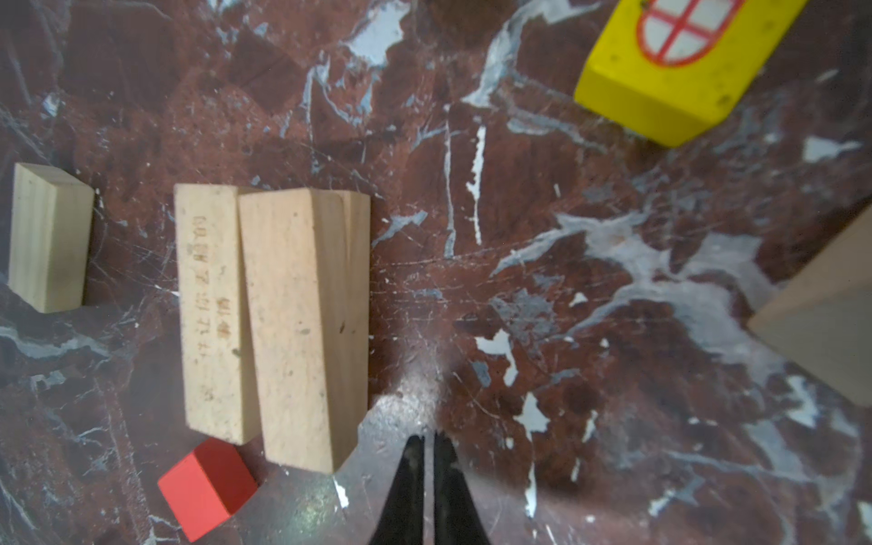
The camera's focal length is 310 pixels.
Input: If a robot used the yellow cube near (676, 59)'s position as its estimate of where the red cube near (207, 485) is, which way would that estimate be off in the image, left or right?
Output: Right
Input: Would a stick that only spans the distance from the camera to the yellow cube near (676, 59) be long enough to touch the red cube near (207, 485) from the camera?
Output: No
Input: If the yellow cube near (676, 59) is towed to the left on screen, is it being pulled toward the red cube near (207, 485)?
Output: Yes
